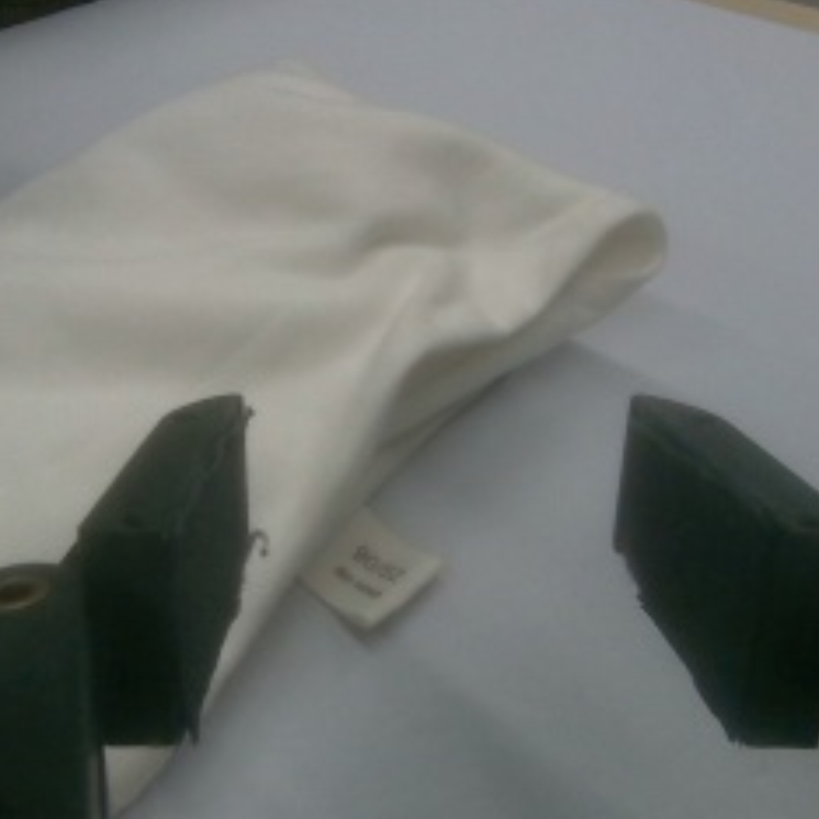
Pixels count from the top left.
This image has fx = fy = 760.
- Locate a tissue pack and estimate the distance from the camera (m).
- I'd need a view that shows the tissue pack, and this one doesn't.
